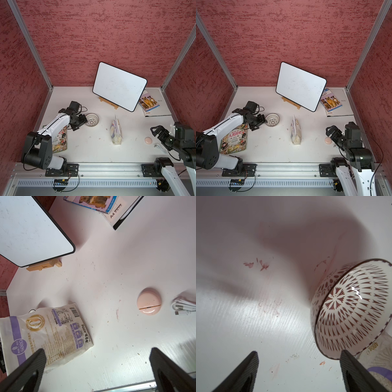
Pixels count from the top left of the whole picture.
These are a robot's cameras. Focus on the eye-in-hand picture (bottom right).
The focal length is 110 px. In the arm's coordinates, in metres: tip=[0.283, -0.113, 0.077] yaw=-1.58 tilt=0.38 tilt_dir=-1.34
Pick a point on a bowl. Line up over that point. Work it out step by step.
Bowl: at (355, 308)
Spot straight below the gripper: (282, 314)
Error right in the picture ≈ 0.109 m
Error up in the picture ≈ 0.000 m
Picture right, in the arm's axes = (cos(yaw), sin(yaw)) = (cos(-1.58), sin(-1.58)) = (-0.009, -1.000)
Picture up, in the arm's axes = (-sin(yaw), cos(yaw)) = (1.000, -0.009)
Move = error right · picture right + error up · picture up = 0.109 · (-0.009, -1.000) + 0.000 · (1.000, -0.009) = (-0.001, -0.109) m
Target = tip + move = (0.283, -0.113) + (-0.001, -0.109) = (0.282, -0.222) m
Length of the move = √((-0.001)² + (-0.109)²) = 0.109 m
Lined up before the move (within 0.02 m)? 0.109 ≥ 0.02, so no
